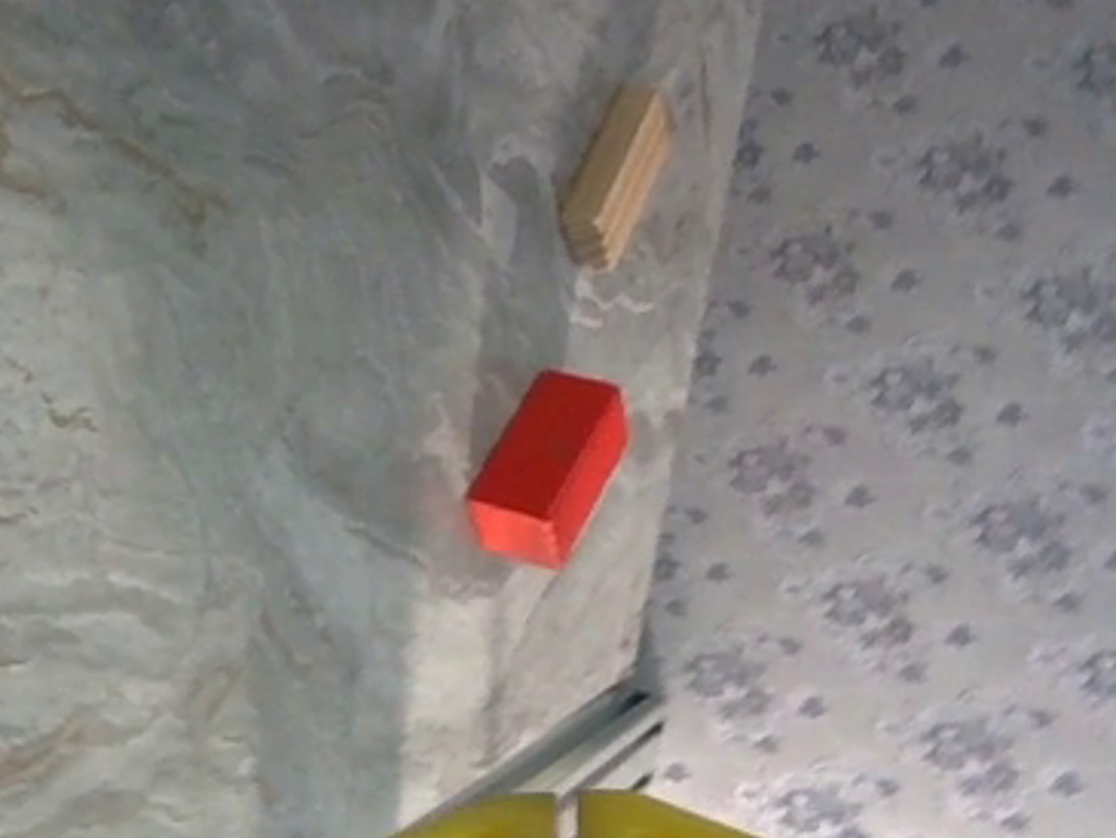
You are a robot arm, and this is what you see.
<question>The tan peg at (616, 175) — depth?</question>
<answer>405 mm</answer>
